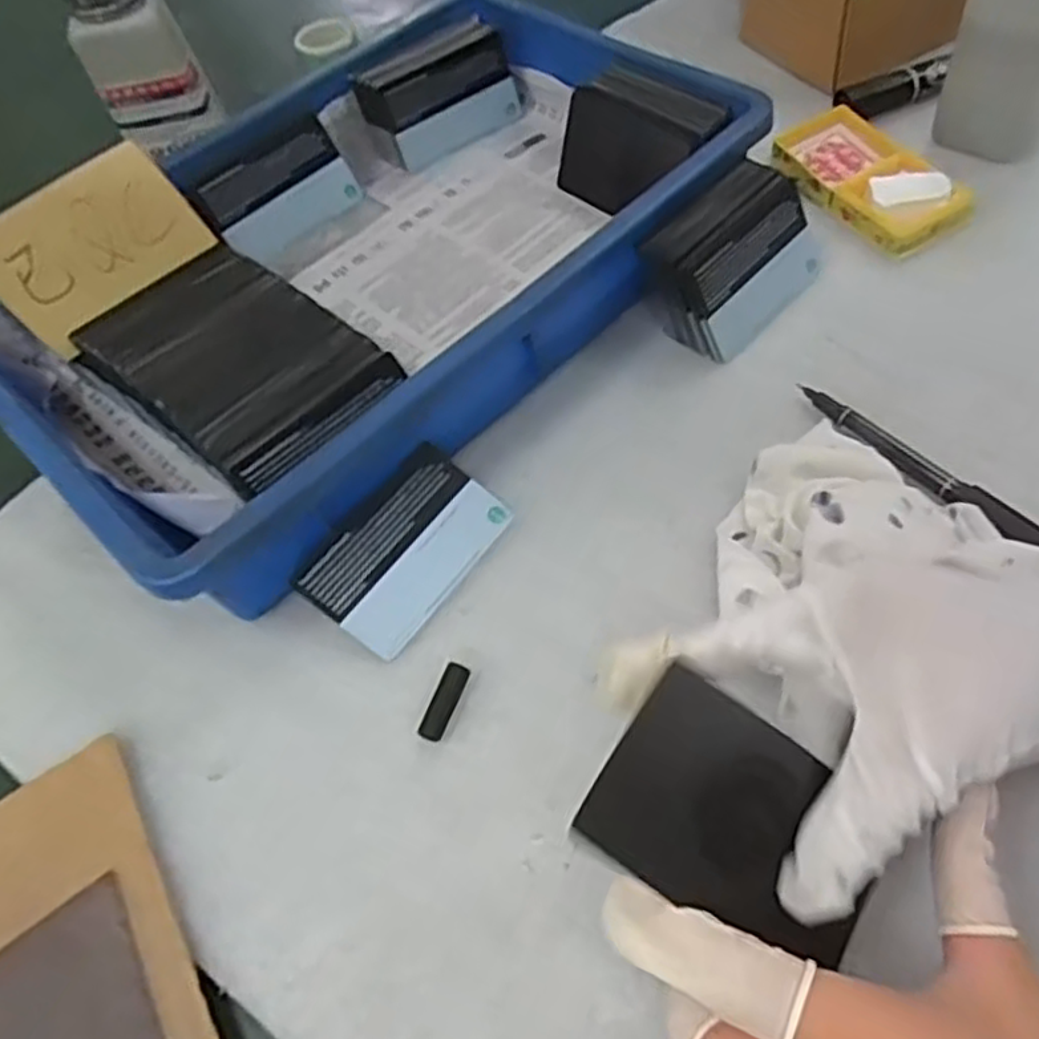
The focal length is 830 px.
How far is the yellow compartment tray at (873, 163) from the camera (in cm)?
47.5
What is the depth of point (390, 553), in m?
0.353
